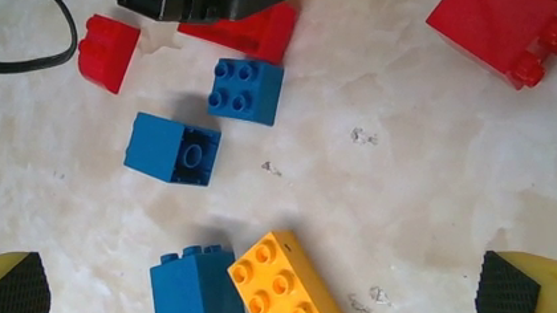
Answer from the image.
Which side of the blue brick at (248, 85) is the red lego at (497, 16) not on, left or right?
Left.
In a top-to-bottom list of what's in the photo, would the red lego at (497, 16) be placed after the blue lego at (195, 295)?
No.
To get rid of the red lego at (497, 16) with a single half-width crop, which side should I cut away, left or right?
Right.
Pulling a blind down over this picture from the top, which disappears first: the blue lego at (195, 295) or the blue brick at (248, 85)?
The blue brick.
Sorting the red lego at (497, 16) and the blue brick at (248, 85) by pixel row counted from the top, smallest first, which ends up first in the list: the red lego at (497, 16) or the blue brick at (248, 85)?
The red lego.
